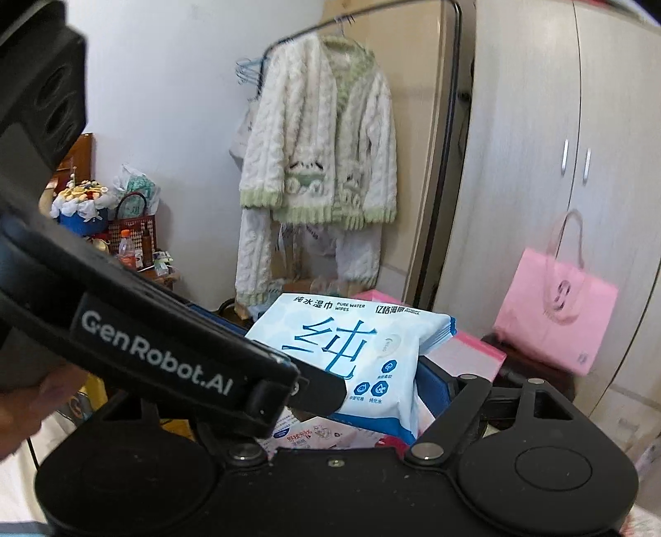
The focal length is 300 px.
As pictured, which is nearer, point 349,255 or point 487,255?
point 487,255

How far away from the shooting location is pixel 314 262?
1.508 m

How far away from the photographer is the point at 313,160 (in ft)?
2.769

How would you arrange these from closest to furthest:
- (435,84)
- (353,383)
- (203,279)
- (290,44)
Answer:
(353,383) → (290,44) → (435,84) → (203,279)

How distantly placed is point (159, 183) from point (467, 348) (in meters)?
1.289

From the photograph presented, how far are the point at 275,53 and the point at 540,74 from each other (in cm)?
79.7

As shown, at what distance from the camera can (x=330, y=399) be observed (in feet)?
0.379

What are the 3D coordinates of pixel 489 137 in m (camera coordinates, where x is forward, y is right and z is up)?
(0.756, 0.455, 0.469)

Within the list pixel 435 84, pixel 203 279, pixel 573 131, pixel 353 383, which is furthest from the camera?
pixel 203 279

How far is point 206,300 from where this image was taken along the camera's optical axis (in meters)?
1.486

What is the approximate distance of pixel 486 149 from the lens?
774 millimetres

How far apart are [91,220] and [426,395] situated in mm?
1167

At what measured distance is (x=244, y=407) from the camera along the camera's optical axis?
0.208 feet

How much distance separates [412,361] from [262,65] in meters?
1.248

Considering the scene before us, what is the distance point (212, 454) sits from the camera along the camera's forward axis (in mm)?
56

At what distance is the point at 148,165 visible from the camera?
3.376 feet

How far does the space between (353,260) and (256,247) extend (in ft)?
1.371

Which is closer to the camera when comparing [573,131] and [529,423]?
[529,423]

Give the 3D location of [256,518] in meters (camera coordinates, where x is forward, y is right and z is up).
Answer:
(0.040, -0.013, -0.037)

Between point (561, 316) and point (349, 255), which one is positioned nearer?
point (561, 316)

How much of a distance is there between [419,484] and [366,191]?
3.442 ft

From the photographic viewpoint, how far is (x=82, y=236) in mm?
801

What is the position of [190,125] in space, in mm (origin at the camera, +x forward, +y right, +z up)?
(1069, -619, 720)
